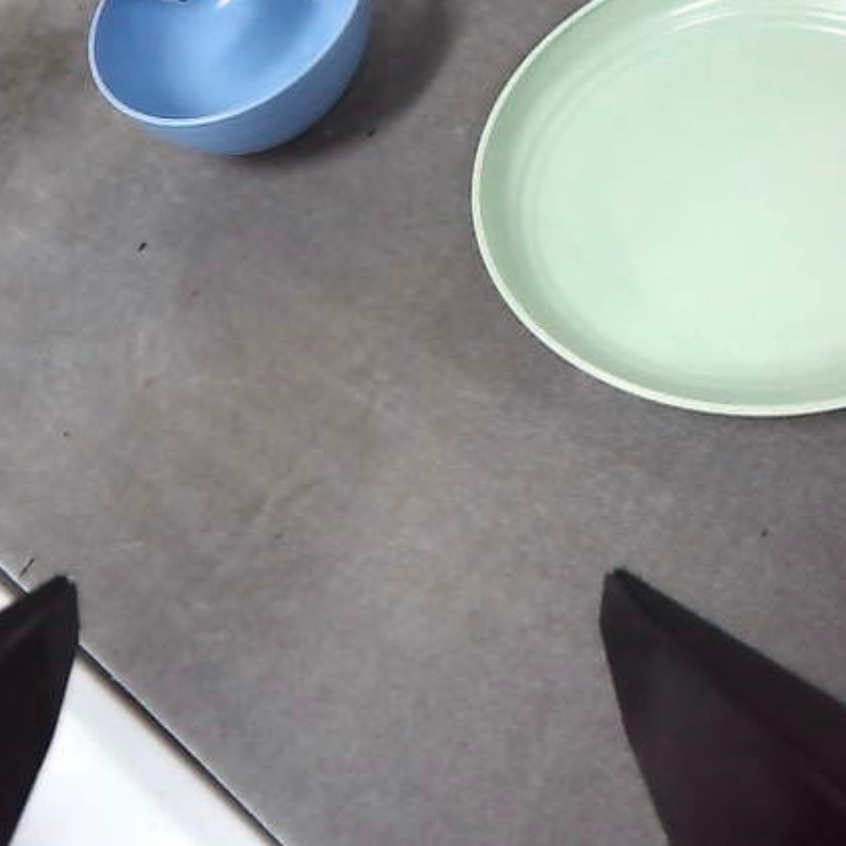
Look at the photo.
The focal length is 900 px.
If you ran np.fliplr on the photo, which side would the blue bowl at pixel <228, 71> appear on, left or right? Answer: right
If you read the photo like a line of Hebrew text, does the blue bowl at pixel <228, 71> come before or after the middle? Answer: after
